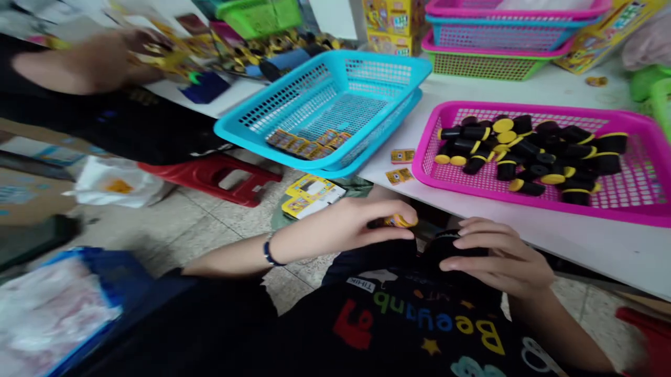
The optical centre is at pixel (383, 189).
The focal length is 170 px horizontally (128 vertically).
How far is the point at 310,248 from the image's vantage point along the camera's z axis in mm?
160

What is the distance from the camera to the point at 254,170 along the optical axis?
115.4 centimetres

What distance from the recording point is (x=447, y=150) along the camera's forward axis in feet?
1.157

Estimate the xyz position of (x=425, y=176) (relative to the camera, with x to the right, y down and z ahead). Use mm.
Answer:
(66, -27, 262)

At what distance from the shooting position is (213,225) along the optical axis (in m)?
1.244

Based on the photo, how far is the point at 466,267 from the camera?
16.6 centimetres

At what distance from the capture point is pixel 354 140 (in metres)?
0.226

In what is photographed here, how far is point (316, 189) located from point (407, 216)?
769mm

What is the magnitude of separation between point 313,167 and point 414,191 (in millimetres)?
204

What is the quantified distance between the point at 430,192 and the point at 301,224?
0.806 ft

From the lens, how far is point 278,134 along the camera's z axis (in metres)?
0.334

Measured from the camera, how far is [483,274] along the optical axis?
0.176m

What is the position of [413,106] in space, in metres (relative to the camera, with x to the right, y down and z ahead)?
(0.064, -0.234, 0.358)

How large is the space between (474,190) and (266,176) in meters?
1.434

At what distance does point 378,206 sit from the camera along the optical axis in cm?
16.0

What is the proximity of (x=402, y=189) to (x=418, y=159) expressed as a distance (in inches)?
3.84

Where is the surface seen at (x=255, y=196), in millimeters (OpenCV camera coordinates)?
(-980, 72, 1269)
